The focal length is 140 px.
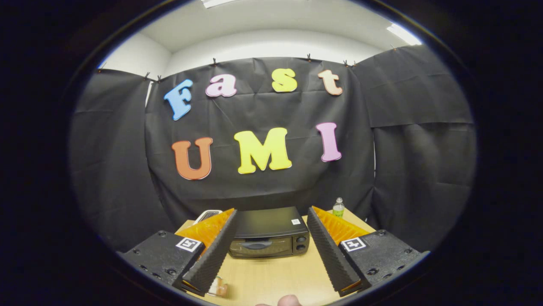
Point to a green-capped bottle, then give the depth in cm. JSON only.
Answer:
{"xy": [338, 207], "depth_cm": 57.5}

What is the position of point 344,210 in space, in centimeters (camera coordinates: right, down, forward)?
(48.6, 43.6, 74.2)

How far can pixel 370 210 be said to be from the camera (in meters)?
0.921

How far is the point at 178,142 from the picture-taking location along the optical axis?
0.809 metres

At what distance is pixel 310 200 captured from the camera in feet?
2.910

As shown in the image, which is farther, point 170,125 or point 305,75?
point 305,75

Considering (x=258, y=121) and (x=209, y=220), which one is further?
(x=258, y=121)

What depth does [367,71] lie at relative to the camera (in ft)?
2.536

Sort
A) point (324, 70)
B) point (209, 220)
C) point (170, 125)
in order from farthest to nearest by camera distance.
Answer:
point (324, 70)
point (170, 125)
point (209, 220)

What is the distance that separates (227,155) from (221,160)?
0.057 meters

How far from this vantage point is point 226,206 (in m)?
0.811

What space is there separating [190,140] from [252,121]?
0.451 meters

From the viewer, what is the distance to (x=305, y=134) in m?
0.927

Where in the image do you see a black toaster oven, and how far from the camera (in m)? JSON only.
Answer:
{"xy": [269, 234], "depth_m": 0.411}

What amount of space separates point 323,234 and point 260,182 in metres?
0.797

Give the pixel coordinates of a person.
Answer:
(290,302)

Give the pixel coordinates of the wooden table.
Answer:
[275, 277]

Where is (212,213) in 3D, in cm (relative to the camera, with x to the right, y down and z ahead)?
(-32.3, 37.4, 62.5)

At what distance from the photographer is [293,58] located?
3.187ft

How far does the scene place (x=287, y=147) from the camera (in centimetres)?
90.7

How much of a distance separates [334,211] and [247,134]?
0.733 metres
